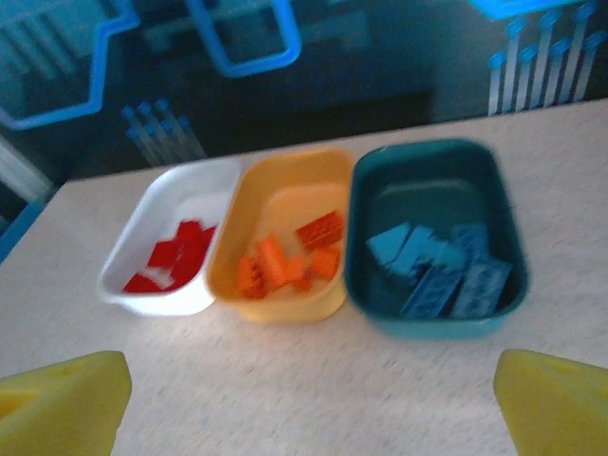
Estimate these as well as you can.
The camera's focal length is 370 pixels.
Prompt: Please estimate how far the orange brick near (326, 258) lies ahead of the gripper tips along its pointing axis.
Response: 0.308 m along the approach axis.

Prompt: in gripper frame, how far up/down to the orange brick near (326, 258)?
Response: You'd move 0.149 m down.

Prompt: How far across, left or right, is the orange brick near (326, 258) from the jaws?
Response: Estimate: 0.022 m right.

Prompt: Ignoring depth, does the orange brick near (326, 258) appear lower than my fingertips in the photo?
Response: No.

